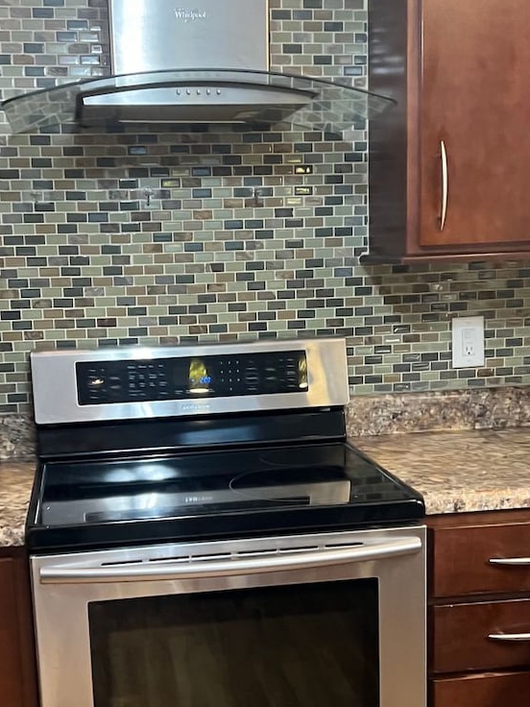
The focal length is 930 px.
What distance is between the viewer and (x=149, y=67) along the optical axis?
1879mm

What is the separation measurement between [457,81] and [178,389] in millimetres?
867

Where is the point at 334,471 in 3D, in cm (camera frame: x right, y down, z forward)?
(14, 24, 193)

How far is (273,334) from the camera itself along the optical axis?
2.23 m

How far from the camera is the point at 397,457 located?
2030 mm

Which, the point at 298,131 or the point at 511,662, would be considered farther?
the point at 298,131

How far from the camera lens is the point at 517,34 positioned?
198cm

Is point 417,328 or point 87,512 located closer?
point 87,512

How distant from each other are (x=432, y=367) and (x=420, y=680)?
2.70 feet

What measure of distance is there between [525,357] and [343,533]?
0.90 metres

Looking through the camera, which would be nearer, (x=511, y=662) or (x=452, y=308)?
(x=511, y=662)

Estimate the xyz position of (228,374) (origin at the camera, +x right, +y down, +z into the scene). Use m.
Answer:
(-0.08, 0.05, 2.09)

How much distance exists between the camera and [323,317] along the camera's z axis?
2.25m

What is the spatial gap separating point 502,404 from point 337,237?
1.90 feet

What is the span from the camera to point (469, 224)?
199cm

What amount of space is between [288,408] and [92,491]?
526 mm

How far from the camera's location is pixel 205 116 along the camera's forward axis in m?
2.05

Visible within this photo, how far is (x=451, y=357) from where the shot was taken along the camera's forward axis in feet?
7.55

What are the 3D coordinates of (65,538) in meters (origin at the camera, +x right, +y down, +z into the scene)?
(-0.34, 0.32, 1.57)

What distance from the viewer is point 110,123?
2078mm

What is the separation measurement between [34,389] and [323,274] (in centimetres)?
73
